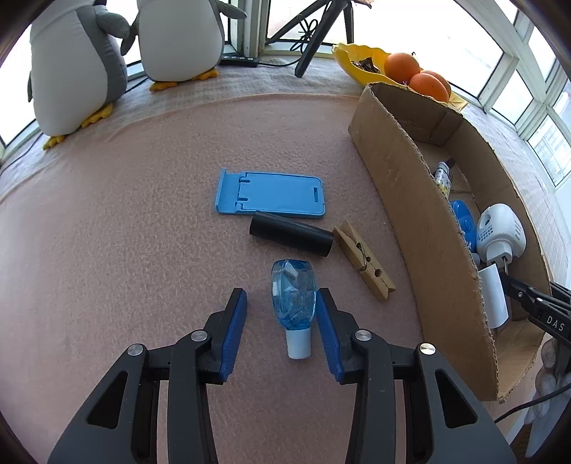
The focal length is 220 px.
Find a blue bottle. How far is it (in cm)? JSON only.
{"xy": [294, 287], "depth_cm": 11.1}
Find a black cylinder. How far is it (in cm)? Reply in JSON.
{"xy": [284, 231], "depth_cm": 13.2}
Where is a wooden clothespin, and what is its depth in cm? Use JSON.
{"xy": [353, 247], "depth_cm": 13.6}
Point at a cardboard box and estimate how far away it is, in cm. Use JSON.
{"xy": [399, 129], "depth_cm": 11.5}
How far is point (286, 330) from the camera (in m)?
0.110
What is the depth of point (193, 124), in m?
0.190
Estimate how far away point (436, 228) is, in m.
0.101
